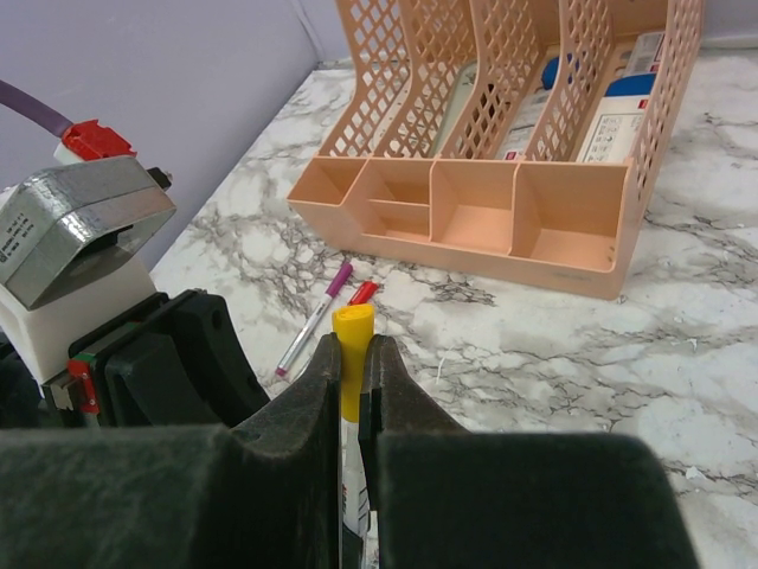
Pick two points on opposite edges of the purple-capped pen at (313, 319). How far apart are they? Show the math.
Physical size: about 14.2 cm
Edges: (278, 375), (350, 263)
Size in pixels = sqrt((350 - 278)^2 + (375 - 263)^2) = 133 px
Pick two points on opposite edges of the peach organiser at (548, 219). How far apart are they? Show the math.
Physical size: about 33.1 cm
Edges: (354, 93), (664, 151)
Size in pixels = sqrt((664 - 354)^2 + (151 - 93)^2) = 315 px
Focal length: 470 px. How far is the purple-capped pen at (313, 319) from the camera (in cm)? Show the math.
Distance from the camera = focal length * physical size / size in pixels = 470 * 14.2 / 133 = 50.2 cm
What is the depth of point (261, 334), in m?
0.538
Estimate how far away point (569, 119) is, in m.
0.444
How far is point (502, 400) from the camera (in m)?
0.369
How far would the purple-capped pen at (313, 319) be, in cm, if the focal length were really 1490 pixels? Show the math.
Distance from the camera = focal length * physical size / size in pixels = 1490 * 14.2 / 133 = 159.1 cm
